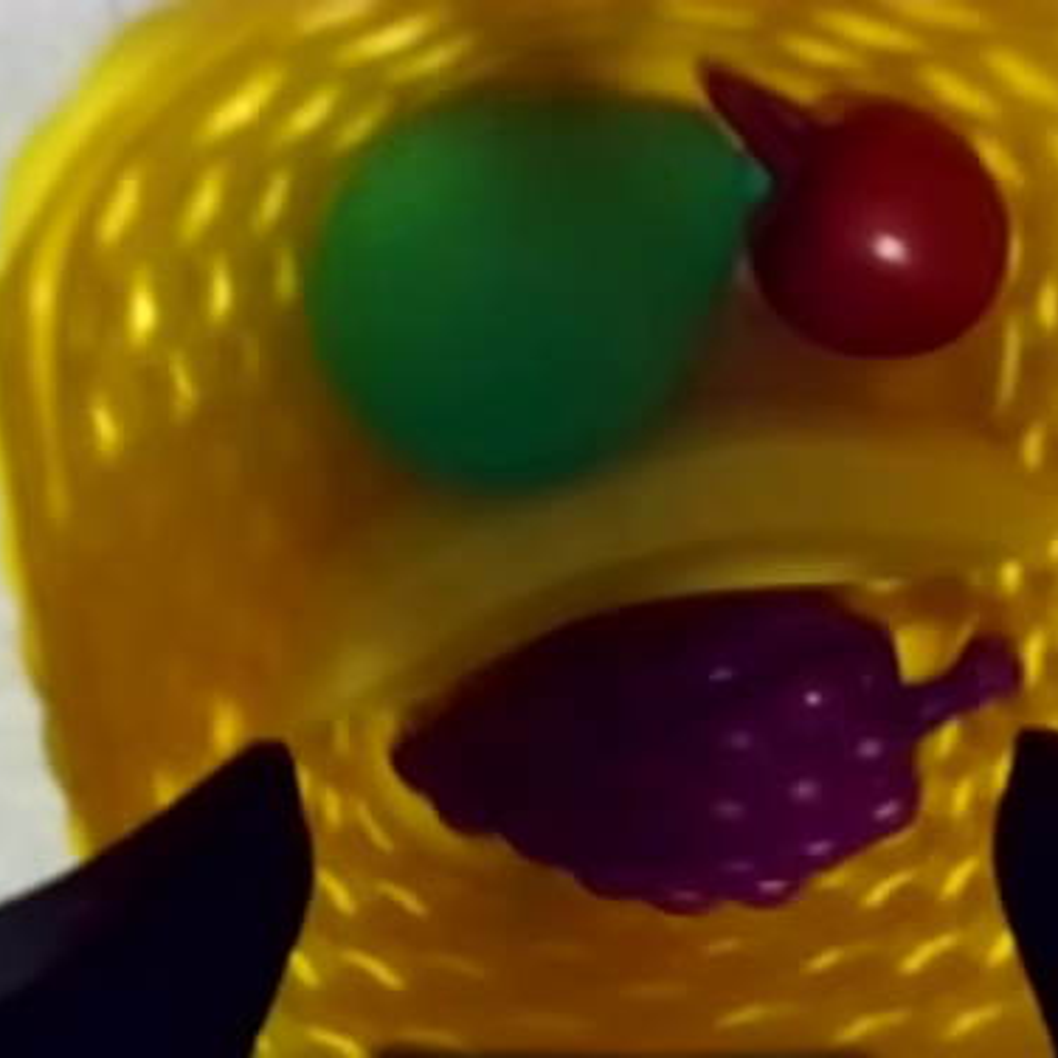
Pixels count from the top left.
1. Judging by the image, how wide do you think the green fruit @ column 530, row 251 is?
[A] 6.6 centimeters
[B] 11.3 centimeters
A
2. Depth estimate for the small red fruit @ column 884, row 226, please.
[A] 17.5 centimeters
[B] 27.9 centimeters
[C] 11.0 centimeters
A
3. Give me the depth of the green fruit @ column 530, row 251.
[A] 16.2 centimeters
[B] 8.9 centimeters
A
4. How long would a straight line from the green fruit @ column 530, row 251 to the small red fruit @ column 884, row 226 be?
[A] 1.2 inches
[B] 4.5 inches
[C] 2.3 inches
C
